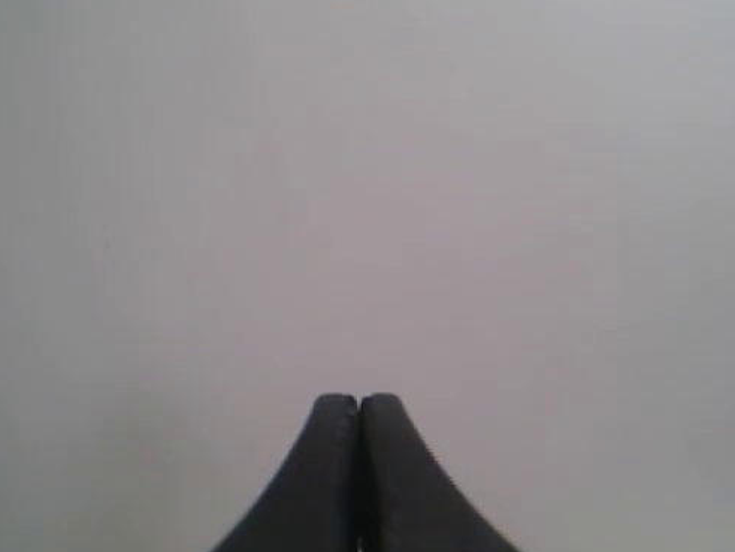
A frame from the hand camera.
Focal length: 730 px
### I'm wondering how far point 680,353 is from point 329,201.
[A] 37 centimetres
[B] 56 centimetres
A

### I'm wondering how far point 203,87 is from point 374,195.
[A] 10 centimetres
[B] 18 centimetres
B

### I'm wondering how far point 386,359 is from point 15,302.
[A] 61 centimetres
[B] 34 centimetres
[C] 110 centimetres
B

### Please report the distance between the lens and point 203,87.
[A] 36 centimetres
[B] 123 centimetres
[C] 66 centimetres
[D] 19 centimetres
C

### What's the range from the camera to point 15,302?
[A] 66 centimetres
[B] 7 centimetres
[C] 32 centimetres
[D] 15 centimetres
A

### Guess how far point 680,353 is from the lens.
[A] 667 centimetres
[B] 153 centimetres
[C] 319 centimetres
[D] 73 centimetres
D

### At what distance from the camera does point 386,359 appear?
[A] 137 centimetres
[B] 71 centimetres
B

